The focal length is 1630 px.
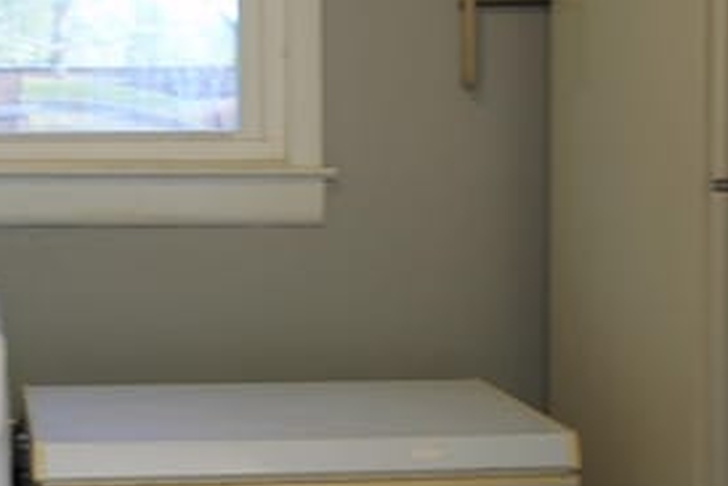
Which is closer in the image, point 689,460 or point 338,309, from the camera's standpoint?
point 689,460

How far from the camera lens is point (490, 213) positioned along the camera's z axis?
3084 millimetres

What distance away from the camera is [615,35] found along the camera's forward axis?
273cm

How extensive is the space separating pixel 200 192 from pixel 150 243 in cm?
13

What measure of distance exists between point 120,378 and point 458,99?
2.67 ft

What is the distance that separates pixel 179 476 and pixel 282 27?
100cm

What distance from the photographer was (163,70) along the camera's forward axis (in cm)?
302

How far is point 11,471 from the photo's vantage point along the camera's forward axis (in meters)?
2.39

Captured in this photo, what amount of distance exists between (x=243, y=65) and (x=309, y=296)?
45 cm

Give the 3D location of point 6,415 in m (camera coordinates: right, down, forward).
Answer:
(-0.50, 0.24, 2.26)

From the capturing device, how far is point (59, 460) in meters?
2.30

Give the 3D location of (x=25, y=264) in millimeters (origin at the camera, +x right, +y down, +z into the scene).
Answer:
(-615, 39, 2928)

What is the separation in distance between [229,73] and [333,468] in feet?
3.12

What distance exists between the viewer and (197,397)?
2726mm

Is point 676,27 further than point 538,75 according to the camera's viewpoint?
No

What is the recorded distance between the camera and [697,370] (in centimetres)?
247

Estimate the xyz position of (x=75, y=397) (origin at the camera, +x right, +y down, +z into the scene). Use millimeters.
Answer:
(-482, 258, 2711)

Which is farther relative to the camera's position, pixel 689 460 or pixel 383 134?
pixel 383 134

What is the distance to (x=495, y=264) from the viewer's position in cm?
310

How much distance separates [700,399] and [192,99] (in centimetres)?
112

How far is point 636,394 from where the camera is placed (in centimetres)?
269
